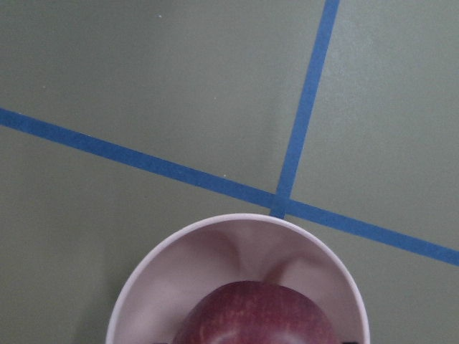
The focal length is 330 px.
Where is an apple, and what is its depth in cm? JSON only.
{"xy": [244, 312], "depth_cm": 14.9}
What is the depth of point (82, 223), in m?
0.202
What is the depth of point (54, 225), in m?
0.200
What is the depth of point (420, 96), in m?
0.236
